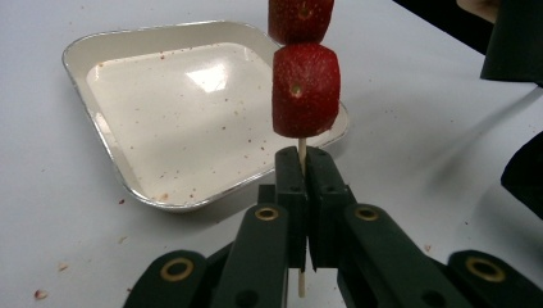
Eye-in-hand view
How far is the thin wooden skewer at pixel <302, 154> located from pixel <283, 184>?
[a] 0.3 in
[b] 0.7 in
[b]
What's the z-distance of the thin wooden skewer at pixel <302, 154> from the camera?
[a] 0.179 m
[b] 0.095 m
[b]
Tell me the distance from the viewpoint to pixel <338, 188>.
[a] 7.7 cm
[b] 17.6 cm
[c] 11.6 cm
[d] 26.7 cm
[a]
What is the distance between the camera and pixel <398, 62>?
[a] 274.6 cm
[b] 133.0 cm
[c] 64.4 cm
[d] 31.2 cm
[d]
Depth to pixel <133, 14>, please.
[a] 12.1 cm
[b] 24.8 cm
[b]
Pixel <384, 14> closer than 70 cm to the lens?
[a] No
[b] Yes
[b]
